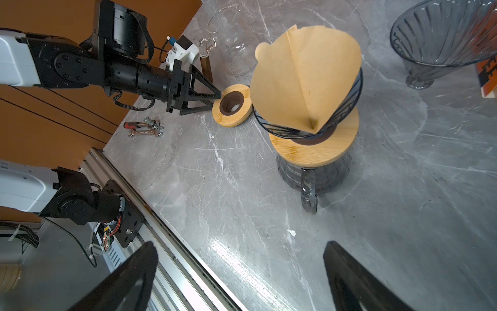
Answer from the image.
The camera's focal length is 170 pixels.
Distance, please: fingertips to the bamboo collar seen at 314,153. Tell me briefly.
About 132 millimeters from the bamboo collar seen at 314,153.
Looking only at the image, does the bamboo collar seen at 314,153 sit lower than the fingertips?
No.
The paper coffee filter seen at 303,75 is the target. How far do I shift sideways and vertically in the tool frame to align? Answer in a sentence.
In the gripper's own frame, pointing the fingers straight at the paper coffee filter seen at 303,75 calls for a shift of 65 millimeters right and 71 millimeters up.
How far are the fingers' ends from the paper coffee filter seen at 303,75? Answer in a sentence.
The gap is 163 millimeters.
